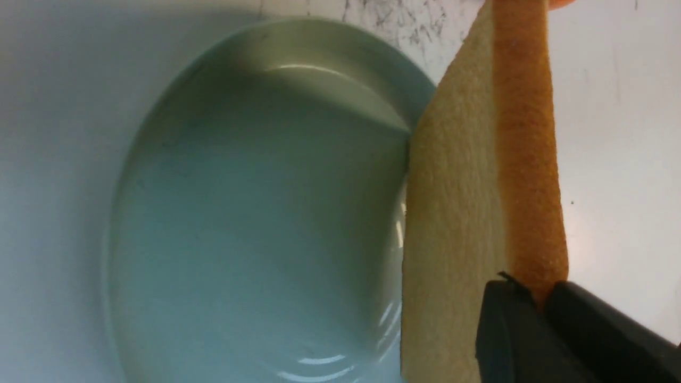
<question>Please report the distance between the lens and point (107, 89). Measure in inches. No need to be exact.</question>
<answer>6</answer>
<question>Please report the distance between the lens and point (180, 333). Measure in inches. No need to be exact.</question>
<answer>6</answer>
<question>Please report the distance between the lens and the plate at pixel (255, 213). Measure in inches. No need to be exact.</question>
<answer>6</answer>
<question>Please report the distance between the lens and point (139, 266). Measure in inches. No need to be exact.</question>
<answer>6</answer>
